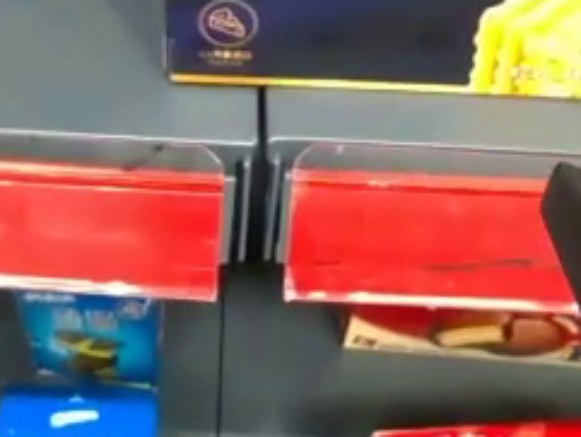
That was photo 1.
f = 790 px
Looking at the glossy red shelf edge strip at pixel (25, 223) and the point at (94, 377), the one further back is the point at (94, 377).
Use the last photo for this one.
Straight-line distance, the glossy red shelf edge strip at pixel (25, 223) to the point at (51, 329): 34.8 centimetres.
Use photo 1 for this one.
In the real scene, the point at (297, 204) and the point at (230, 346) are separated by 44.3 centimetres, point to point.
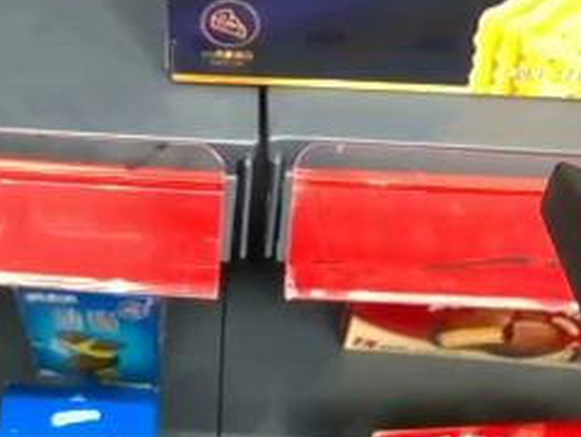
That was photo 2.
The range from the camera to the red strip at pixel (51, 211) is 23.3 centimetres.
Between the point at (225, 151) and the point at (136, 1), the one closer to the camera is the point at (225, 151).
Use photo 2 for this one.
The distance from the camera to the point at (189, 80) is 24.3 centimetres.
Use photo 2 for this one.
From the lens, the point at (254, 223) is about 24.6 centimetres away.
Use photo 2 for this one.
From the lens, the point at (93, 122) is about 23.1 centimetres away.
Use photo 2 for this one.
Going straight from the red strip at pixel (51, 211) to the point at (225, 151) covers 5.6 centimetres.
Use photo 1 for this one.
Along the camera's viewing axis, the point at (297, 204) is 22.9 centimetres out.
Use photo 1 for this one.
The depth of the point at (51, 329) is 55.7 centimetres.
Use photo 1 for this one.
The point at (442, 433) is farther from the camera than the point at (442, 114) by 27.3 centimetres.
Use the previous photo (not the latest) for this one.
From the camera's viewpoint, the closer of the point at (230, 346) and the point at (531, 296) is the point at (531, 296).
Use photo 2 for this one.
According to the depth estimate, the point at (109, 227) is 23.6 centimetres from the camera.
